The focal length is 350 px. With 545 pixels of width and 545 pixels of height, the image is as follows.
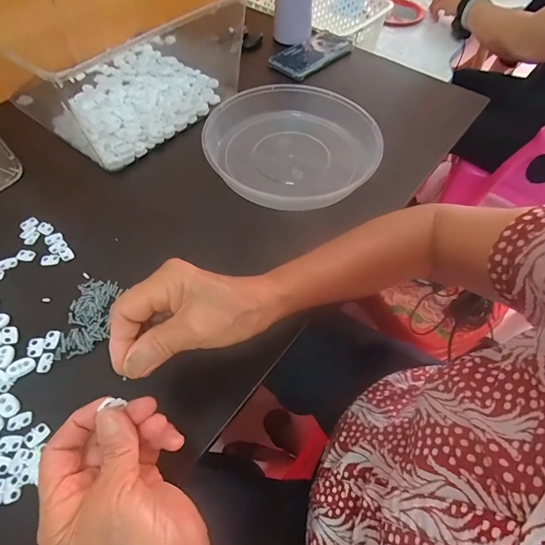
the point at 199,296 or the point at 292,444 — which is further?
the point at 292,444

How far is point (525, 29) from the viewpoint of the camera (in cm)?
76.1

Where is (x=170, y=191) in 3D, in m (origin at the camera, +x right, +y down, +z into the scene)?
(-0.132, -0.104, 0.451)

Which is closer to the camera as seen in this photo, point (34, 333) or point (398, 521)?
point (398, 521)

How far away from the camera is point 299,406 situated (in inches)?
25.30

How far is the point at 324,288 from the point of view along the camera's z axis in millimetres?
289

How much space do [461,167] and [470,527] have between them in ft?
3.378

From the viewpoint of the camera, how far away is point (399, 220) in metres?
0.333

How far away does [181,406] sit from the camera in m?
0.477

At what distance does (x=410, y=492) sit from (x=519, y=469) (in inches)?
3.19

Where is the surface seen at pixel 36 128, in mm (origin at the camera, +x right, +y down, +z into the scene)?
(-345, -211, 512)

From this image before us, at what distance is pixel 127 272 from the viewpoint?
1.281 feet

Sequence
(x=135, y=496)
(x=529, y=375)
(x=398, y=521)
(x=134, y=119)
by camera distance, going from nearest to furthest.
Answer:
(x=135, y=496) → (x=529, y=375) → (x=398, y=521) → (x=134, y=119)

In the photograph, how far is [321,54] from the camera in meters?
0.651

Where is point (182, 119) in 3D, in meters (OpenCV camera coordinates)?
(-0.133, -0.228, 0.521)

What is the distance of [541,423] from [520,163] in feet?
2.844

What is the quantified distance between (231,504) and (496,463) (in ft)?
1.153

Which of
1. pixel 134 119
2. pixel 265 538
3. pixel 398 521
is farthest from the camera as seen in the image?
pixel 134 119

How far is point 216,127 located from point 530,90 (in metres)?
0.908

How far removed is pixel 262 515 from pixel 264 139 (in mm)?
501

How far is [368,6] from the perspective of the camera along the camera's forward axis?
84.6 cm

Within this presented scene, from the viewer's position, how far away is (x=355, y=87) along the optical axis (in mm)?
687

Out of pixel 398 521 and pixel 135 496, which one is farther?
pixel 398 521
